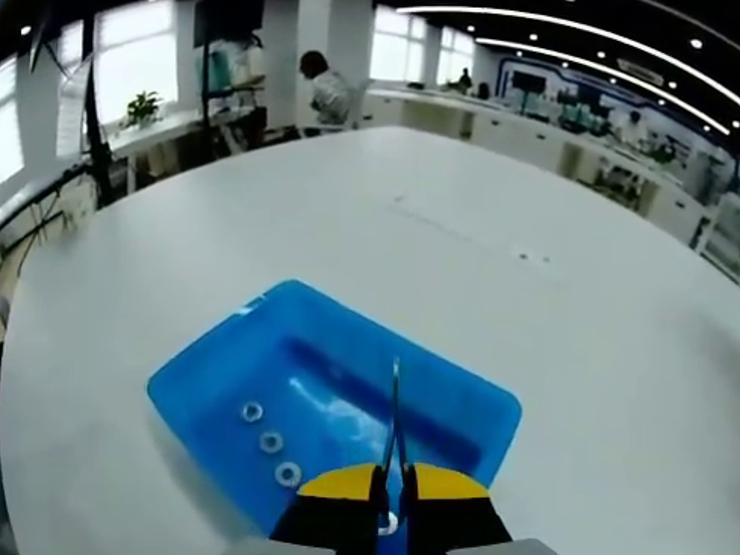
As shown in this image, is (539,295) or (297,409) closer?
(297,409)

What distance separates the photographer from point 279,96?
389.5 cm

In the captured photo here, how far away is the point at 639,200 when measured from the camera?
3.00 metres

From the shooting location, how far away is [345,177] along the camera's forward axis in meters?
0.55

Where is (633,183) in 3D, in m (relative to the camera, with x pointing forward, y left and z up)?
(2.996, -3.358, 1.352)

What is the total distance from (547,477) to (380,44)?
5774 millimetres

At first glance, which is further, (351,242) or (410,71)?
(410,71)

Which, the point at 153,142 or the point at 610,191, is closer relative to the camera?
the point at 153,142

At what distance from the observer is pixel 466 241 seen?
379 millimetres

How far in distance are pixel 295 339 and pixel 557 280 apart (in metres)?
0.29

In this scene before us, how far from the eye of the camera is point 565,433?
0.566ft

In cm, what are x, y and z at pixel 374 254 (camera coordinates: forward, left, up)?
(34.0, -0.5, 2.4)

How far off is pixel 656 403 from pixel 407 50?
6.10 m

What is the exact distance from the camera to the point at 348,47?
128.53 inches

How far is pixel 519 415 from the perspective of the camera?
0.434ft

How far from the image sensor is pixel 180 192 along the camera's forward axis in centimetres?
50.7

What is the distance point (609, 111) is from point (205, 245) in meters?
5.68

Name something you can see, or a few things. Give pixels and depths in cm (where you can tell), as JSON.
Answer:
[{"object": "container", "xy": [335, 392], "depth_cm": 19.9}, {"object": "tweezers", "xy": [395, 398]}]
